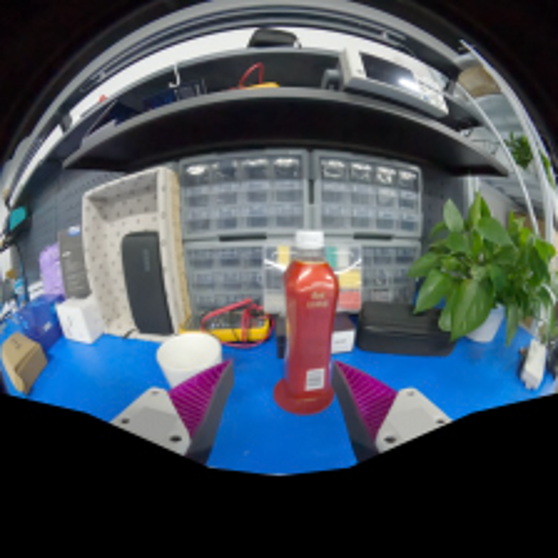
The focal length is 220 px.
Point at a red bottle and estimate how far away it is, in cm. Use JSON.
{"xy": [310, 285], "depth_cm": 21.1}
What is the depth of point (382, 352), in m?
0.36
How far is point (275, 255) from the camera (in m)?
0.41
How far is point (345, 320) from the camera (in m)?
0.40
